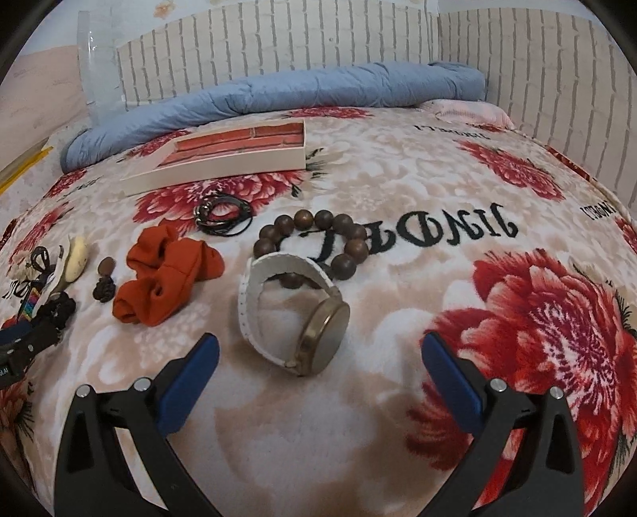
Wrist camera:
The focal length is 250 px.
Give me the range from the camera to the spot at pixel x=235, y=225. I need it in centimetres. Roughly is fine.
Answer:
The spot at pixel x=235, y=225 has a depth from the camera of 24 centimetres.
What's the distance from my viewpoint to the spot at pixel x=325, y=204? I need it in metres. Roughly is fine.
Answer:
The range from the camera to the spot at pixel x=325, y=204 is 0.26 metres.
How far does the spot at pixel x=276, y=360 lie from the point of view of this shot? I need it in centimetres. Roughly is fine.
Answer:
Seen from the camera, the spot at pixel x=276, y=360 lies at a depth of 11 centimetres.
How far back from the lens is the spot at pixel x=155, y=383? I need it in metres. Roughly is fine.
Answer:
The spot at pixel x=155, y=383 is at a depth of 0.06 metres.
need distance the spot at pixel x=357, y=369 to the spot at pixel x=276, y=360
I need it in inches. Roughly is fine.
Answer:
The distance from the spot at pixel x=357, y=369 to the spot at pixel x=276, y=360 is 2 inches.
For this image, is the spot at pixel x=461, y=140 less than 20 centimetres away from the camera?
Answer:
No.
